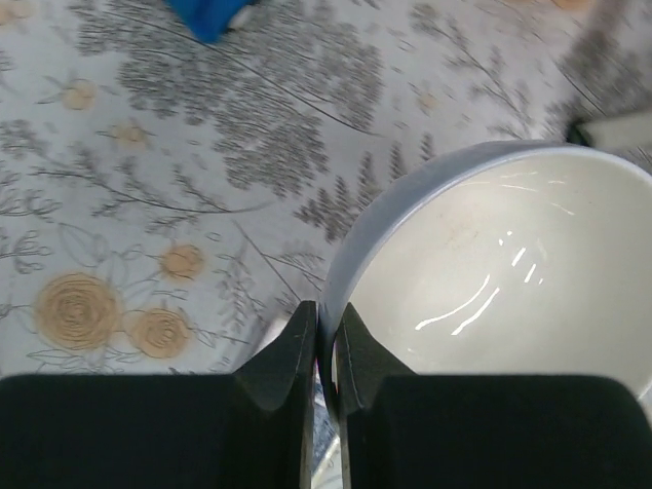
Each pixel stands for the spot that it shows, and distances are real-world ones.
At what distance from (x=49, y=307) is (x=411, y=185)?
0.191 m

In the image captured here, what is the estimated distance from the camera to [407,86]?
9.67 inches

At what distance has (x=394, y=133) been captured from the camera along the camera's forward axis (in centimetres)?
24.7

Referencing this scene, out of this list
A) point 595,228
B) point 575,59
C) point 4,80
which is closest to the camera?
point 595,228

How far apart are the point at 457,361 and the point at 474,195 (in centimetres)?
6.8

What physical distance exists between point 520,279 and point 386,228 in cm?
8.5

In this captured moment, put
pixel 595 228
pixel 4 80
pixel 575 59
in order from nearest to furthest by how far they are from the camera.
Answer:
pixel 595 228
pixel 4 80
pixel 575 59

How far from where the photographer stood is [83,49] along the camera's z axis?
0.210 m

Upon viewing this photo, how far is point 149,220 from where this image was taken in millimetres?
224

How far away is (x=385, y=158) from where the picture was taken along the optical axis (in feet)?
0.810

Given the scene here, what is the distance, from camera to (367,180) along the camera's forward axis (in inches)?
9.67

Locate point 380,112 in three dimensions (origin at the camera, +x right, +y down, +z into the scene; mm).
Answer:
(30, -73, 244)

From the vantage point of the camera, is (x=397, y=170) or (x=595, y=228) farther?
(x=397, y=170)

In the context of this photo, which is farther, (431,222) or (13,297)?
(13,297)

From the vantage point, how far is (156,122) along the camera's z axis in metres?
0.220

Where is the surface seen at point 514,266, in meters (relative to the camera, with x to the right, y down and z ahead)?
(0.073, 0.009, 0.169)

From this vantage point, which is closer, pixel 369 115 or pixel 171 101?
pixel 171 101

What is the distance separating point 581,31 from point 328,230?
0.200 meters

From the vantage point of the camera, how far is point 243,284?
237mm

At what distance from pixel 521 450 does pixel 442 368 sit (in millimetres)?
155

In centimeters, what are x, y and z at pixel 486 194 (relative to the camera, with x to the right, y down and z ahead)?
(5.7, -1.8, 15.5)

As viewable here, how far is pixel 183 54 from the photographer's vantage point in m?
0.220

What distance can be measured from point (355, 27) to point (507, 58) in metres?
0.093
